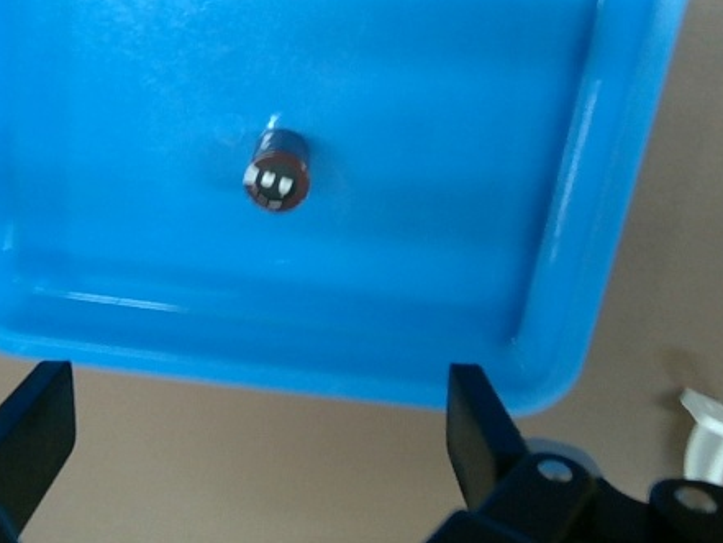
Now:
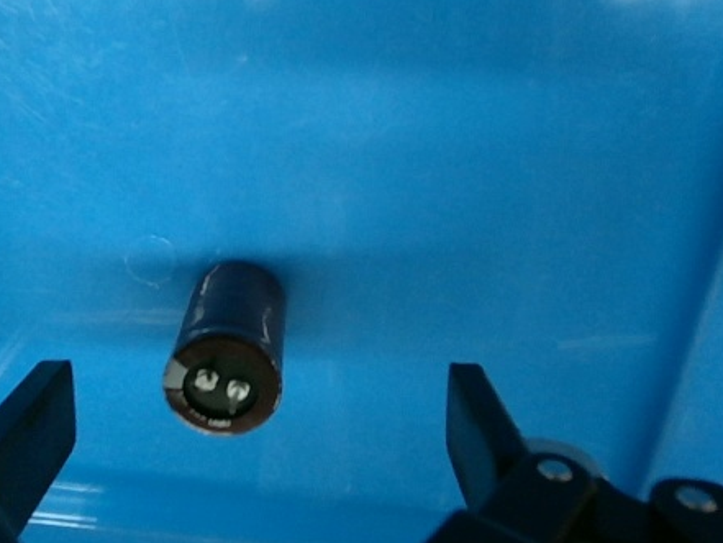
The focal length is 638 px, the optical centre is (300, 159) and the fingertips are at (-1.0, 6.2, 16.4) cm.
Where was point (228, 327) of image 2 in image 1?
[281, 150]
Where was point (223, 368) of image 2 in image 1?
[278, 171]
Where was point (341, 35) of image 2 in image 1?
out of view
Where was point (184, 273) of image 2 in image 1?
[250, 135]
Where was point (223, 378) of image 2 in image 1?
[277, 177]
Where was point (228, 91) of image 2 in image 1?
[279, 25]
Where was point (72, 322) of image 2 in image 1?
[182, 169]
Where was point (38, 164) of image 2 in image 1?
[166, 69]
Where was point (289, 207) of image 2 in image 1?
[313, 96]
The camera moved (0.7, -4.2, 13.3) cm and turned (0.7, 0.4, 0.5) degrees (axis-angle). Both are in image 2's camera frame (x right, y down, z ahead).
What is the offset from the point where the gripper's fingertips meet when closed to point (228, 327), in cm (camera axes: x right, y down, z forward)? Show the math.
Same point in image 1: (281, 150)
Lens distortion: small
Without the rotation = (281, 150) rotated by (-0.7, -0.4, -0.5) degrees = (276, 158)
Parallax in y = 158 - 327 = -169 px
Pixels from centre = 158 - 159 = -1 px
Depth = (focal length * move down - pixels from centre * move ahead) / parallax = (638 * (-4.2) - (-1) * 13.3) / (-169) = (-2679.6 - (-13.3)) / (-169) = -2666.3 / (-169) = 15.8 cm
Right of the camera = (x - centre x) * depth / focal length = (228 - 300) * 15.8 / 638 = -1.8 cm
Down from the camera = (y - centre y) * depth / focal length = (327 - 159) * 15.8 / 638 = 4.2 cm
From the fingertips = (right, down, depth) - fingertips = (-1.8, 4.2, 15.8) - (-1.0, 6.2, 16.4) = (-0.8, -2.0, -0.6) cm
Would closing now pinch that exact spot? no
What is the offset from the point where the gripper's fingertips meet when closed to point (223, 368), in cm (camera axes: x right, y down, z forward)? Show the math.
Same point in image 1: (278, 171)
Lens distortion: small
Without the rotation = (278, 171) rotated by (-0.7, -0.4, -0.5) degrees = (274, 179)
Parallax in y = 179 - 368 = -189 px
Pixels from centre = 179 - 159 = 20 px
Depth = (focal length * move down - pixels from centre * move ahead) / parallax = (638 * (-4.2) - 20 * 13.3) / (-189) = (-2679.6 - 266) / (-189) = -2945.6 / (-189) = 15.6 cm
Right of the camera = (x - centre x) * depth / focal length = (223 - 300) * 15.6 / 638 = -1.9 cm
Down from the camera = (y - centre y) * depth / focal length = (368 - 159) * 15.6 / 638 = 5.1 cm
From the fingertips = (right, down, depth) - fingertips = (-1.9, 5.1, 15.6) - (-1.0, 6.2, 16.4) = (-0.9, -1.1, -0.8) cm
Would closing now pinch that exact spot? maybe
